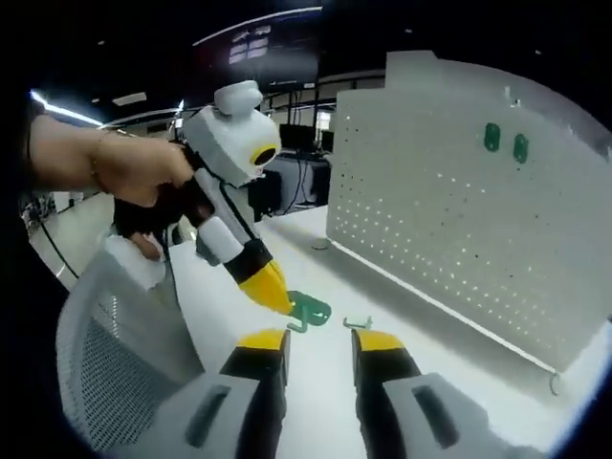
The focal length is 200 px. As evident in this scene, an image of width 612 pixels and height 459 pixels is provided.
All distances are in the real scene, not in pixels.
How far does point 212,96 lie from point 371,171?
676mm

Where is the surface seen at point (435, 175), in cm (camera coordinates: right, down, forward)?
(19.1, -9.7, 27.9)

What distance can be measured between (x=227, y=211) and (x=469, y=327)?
417 mm

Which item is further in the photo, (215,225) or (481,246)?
(481,246)

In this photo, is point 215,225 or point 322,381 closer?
point 215,225

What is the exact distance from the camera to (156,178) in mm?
122

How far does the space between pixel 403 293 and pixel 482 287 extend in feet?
0.52

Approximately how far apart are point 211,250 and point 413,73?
3.10 meters

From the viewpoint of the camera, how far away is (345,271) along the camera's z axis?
0.42 m

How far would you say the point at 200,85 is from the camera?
539mm

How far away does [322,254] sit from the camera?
1.539 ft

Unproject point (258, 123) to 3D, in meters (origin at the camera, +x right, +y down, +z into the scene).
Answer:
(-0.047, -0.087, 0.136)

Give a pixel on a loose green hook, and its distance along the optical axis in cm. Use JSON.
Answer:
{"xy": [356, 325], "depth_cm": 29.0}

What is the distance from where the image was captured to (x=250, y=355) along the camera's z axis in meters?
0.07

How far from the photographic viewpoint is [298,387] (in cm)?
19.4

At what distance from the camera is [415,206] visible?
1.062 ft

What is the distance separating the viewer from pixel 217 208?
0.12m

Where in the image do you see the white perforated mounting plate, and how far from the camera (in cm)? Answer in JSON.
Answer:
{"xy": [449, 229], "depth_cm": 28.4}

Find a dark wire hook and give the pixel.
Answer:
(551, 383)

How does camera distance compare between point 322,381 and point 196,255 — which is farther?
point 196,255
